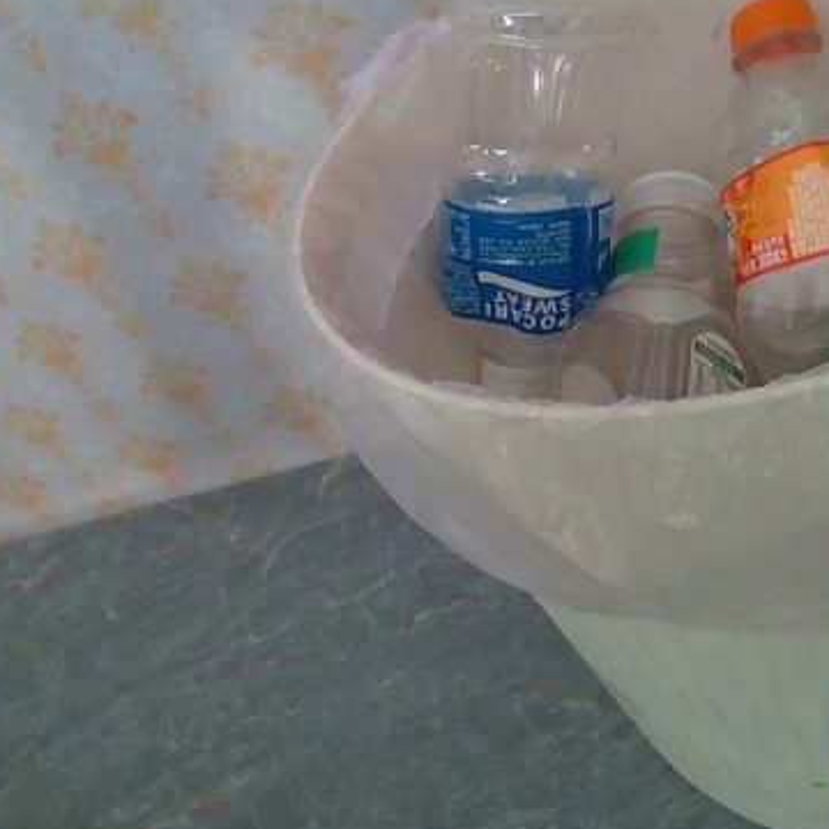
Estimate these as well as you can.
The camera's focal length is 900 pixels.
Would moving the gripper right in the camera's view bring it closer to the plastic bottles at (528, 236)?

yes

Seen from the wrist camera, if the arm fetches the plastic bottles at (528, 236) and brings it back to the gripper's starting point, is the trip back a move to the left?

yes

